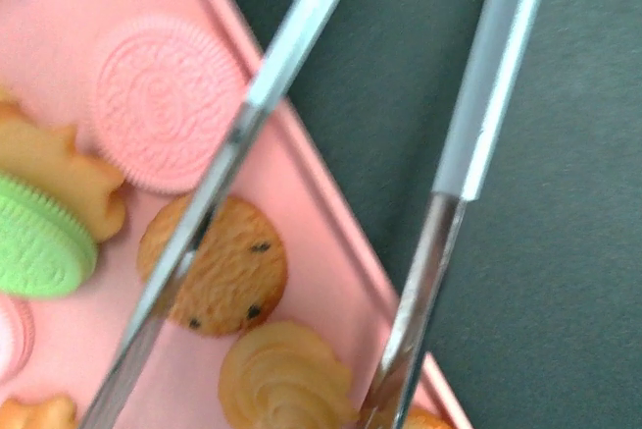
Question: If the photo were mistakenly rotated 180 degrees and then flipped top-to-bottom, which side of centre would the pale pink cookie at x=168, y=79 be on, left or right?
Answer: Right.

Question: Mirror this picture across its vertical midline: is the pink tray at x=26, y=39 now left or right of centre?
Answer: Right.

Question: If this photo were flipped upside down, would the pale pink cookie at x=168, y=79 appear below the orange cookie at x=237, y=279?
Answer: Yes.

